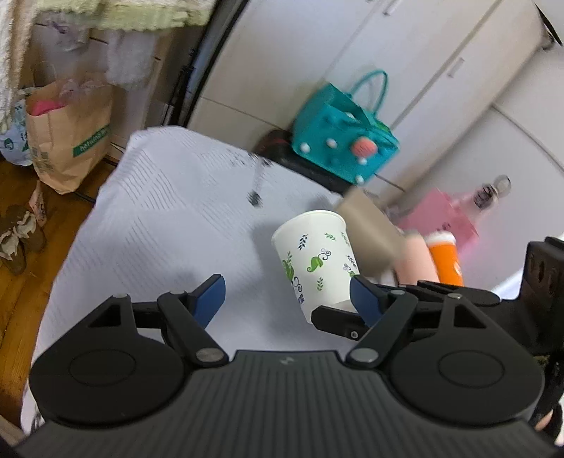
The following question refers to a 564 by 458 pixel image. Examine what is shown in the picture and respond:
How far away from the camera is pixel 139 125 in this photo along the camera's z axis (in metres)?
0.909

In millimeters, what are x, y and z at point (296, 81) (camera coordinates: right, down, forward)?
(35, -435, 762)

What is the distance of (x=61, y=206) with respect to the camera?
29.45 inches

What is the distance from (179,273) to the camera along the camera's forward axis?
8.00 inches

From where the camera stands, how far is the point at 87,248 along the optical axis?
0.536 ft

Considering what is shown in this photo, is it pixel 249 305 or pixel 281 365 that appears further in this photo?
pixel 249 305

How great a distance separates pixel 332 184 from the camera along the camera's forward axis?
2.693 feet

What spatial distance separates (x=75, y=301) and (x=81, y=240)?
2.10 inches

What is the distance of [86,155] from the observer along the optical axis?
67.2cm

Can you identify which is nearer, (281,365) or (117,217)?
(281,365)

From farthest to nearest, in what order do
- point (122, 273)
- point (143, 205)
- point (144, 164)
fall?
point (144, 164) > point (143, 205) > point (122, 273)

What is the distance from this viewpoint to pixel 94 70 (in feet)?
2.276

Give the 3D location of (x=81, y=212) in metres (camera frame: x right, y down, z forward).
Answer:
(-0.787, -0.019, 0.793)

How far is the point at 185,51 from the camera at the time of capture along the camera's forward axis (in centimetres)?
83.3

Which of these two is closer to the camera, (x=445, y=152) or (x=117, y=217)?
(x=117, y=217)

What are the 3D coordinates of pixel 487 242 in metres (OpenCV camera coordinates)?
(0.749, 0.093, 0.762)

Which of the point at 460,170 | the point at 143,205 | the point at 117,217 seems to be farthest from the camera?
the point at 460,170

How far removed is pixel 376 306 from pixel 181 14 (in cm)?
58.6

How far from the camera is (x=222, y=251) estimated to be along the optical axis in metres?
0.242

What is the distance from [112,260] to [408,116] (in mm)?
1033

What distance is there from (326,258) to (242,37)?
2.363 feet

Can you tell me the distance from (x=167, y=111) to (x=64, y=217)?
25.37 inches

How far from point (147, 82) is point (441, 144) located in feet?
4.026
